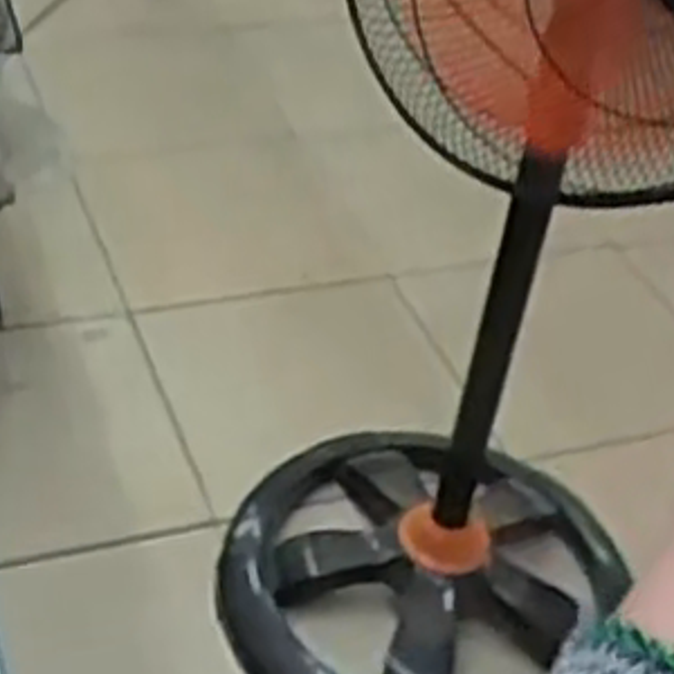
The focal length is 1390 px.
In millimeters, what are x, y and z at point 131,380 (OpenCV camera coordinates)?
(-278, 58, 1887)

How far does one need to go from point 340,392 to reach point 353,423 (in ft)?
0.18

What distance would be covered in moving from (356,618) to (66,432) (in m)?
0.56

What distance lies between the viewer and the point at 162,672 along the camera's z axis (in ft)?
4.73

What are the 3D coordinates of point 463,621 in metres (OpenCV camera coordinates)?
(0.130, 0.290, 1.466)

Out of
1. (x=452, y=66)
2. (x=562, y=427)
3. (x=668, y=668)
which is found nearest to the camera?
(x=668, y=668)

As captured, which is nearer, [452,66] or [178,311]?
[452,66]

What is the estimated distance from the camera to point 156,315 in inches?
73.92

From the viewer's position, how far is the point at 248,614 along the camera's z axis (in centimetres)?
148.5

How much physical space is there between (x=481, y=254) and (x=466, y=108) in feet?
3.06

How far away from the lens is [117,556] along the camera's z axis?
1515 mm

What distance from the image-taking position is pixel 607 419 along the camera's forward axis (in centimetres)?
176.5

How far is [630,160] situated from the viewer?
1060 millimetres

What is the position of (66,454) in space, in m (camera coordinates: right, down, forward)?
(-0.358, 0.155, 1.857)

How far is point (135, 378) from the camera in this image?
1888mm

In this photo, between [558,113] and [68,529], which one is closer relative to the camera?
[558,113]

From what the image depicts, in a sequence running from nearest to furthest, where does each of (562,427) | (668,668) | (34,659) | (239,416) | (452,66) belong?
1. (668,668)
2. (452,66)
3. (34,659)
4. (562,427)
5. (239,416)

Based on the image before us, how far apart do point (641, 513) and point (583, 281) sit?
12.44 inches

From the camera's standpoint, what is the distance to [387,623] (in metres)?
1.47

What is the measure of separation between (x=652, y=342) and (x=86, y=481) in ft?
2.53

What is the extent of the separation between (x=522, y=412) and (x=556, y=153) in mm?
644

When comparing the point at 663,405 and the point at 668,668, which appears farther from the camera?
the point at 663,405

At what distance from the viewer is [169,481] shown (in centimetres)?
191.0
